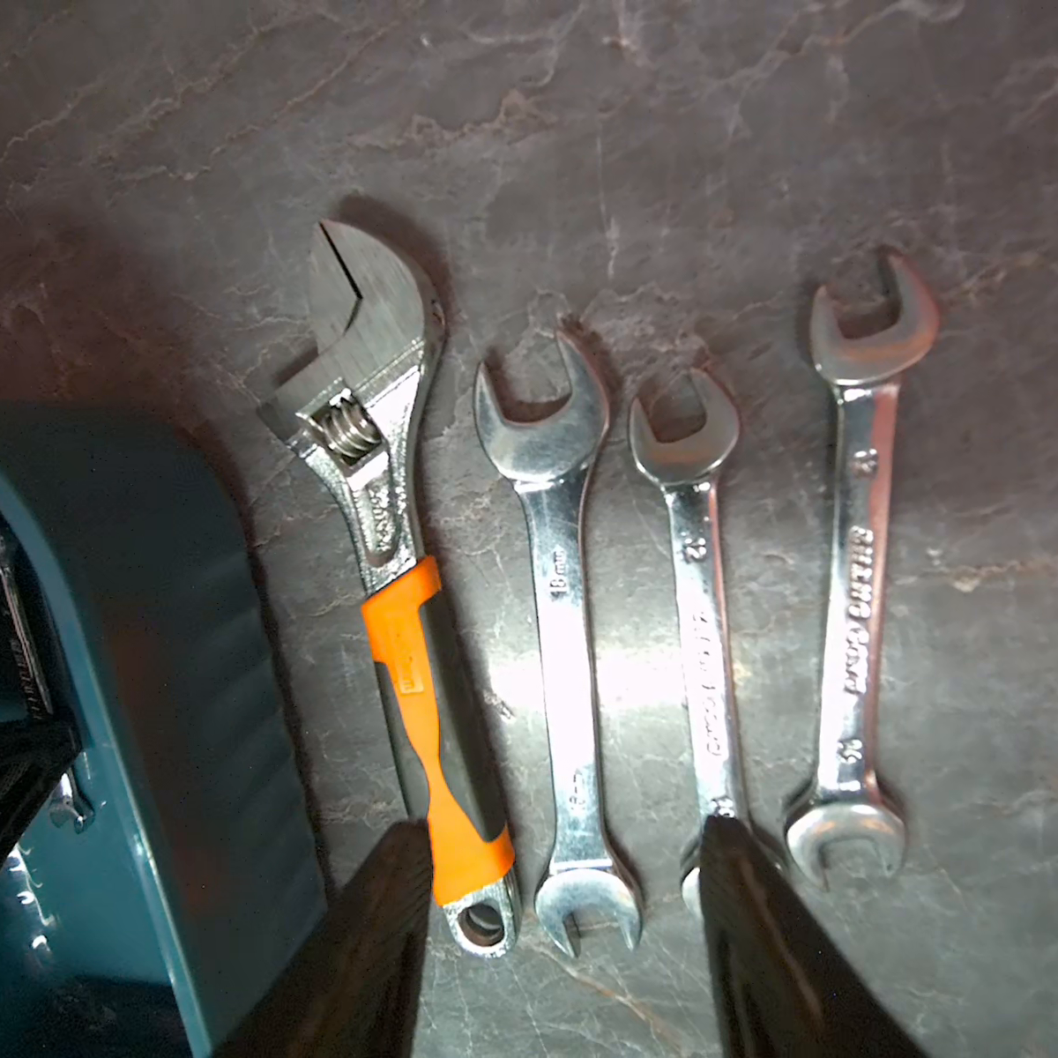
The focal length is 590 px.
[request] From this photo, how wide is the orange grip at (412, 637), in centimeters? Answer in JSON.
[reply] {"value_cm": 2.5}
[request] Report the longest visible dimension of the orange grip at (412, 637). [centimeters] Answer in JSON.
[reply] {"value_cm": 9.1}
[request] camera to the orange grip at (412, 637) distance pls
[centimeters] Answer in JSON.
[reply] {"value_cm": 16.3}
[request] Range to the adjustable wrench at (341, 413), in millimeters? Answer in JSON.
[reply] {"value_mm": 154}
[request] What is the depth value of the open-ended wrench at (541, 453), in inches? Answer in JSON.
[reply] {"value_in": 6.0}
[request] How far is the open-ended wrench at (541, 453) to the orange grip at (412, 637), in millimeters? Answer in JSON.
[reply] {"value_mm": 59}
